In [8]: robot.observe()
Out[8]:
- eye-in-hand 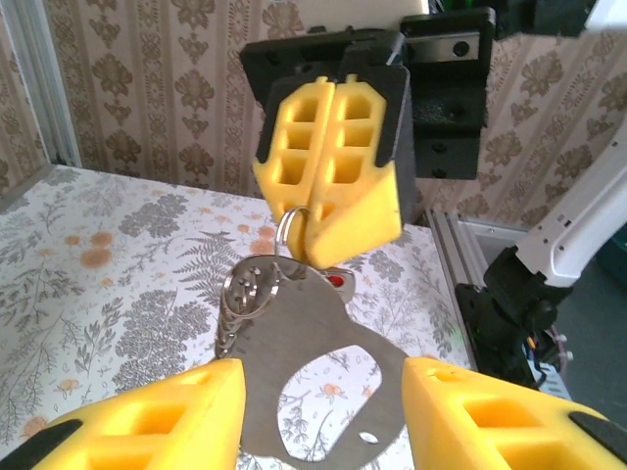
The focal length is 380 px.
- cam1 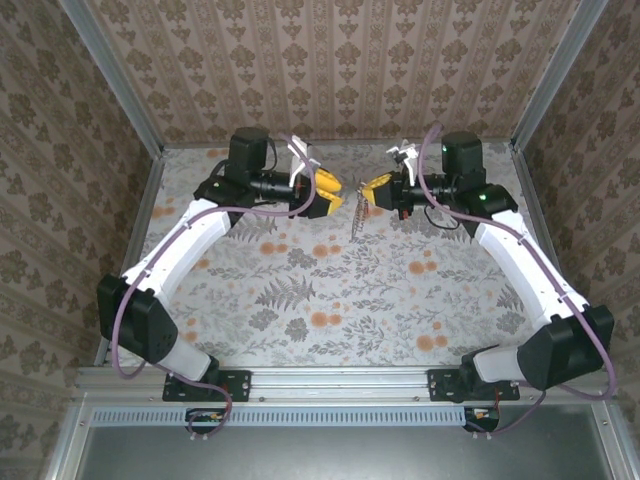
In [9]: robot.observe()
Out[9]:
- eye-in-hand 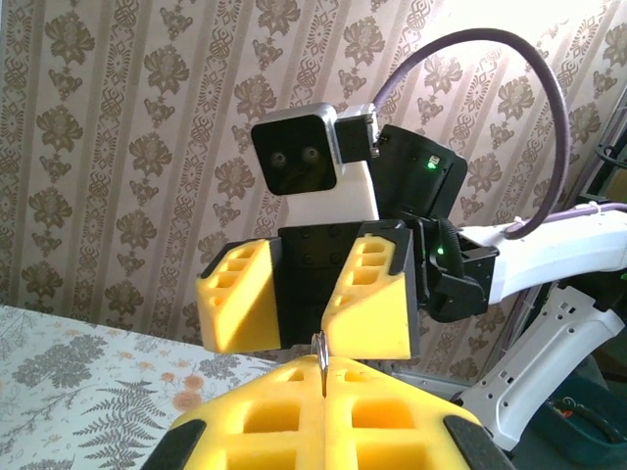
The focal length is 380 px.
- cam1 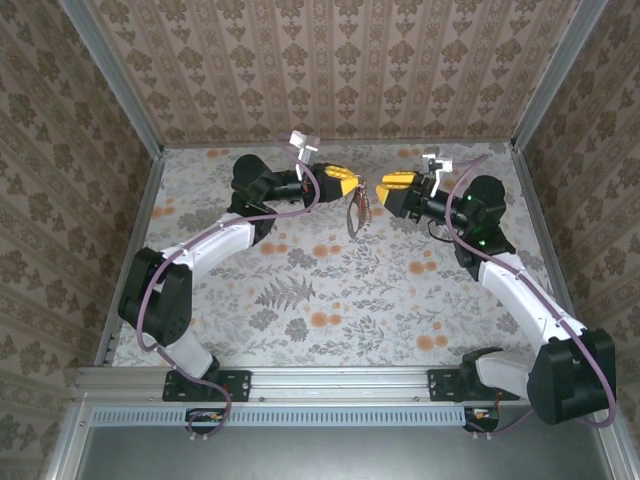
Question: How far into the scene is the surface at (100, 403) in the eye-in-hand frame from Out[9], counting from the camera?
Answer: Around 49.5cm.

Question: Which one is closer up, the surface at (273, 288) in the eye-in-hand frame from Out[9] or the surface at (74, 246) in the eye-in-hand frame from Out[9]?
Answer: I'd say the surface at (273, 288) in the eye-in-hand frame from Out[9].

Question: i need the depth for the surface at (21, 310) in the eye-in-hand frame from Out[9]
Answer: Roughly 61.3cm.

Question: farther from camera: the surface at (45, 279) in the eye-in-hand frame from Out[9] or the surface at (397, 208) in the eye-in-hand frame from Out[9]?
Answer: The surface at (45, 279) in the eye-in-hand frame from Out[9] sits farther back.

